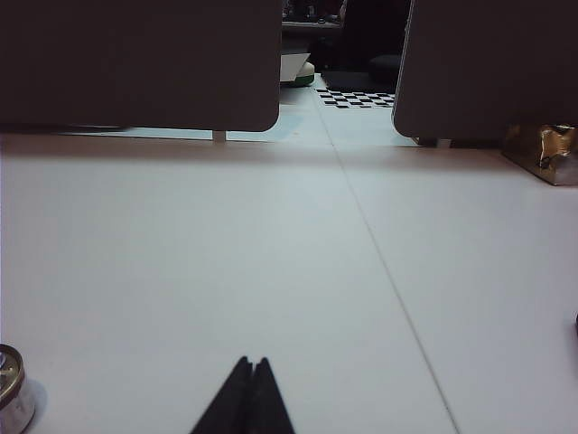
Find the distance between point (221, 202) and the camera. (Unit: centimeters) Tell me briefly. Looking through the camera, point (221, 202) is about 51.7 centimeters away.
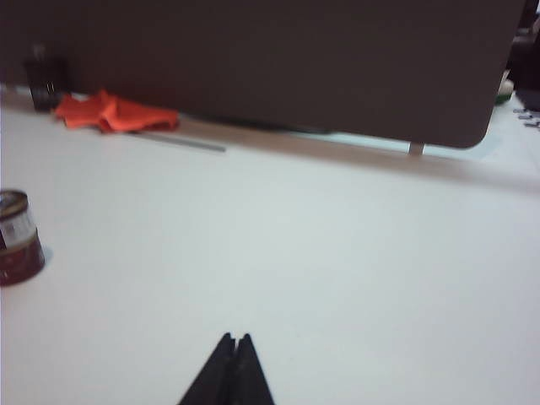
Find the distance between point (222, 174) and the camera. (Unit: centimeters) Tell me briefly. Looking through the camera, point (222, 174) is about 59.7 centimeters away.
